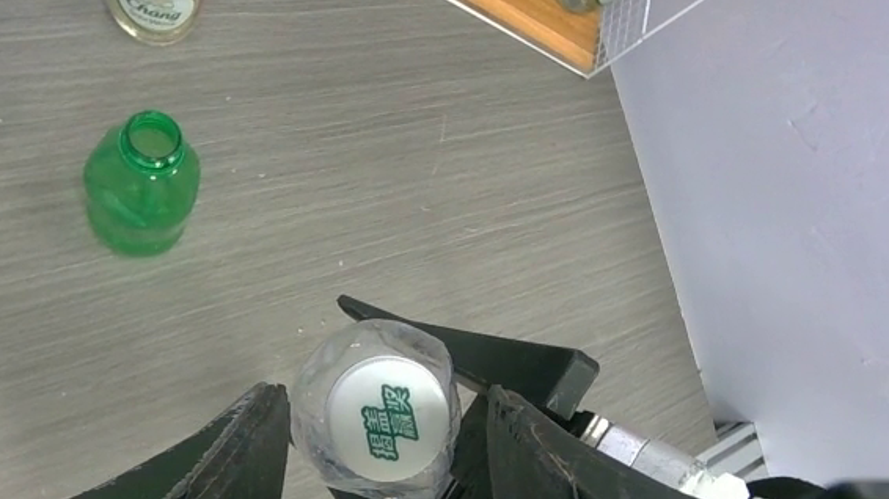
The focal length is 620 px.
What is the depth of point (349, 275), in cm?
50.1
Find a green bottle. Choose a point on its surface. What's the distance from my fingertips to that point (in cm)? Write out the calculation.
Where the fingertips would meet: pixel (386, 405), depth: about 14.9 cm
Green bottle: pixel (142, 170), depth: about 29.9 cm
Forward = object depth - fingertip depth = 29.9 - 14.9 = 15.0 cm
Right of the fingertips: about -12.3 cm
Down from the fingertips: about -9.6 cm
Total distance = sqrt(forward^2 + right^2 + down^2) = sqrt(15.0^2 + (-12.3)^2 + (-9.6)^2) = 21.6 cm
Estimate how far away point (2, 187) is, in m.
0.398
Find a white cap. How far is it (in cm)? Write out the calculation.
Pixel: (387, 405)
Opposite edges: (378, 356), (397, 478)
Size in the image = sqrt((397 - 378)^2 + (478 - 356)^2) = 123 px
Actual size: about 2.9 cm
Distance = focal length * actual size / size in the image = 620 * 2.9 / 123 = 14.6 cm
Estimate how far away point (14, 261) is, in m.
0.397
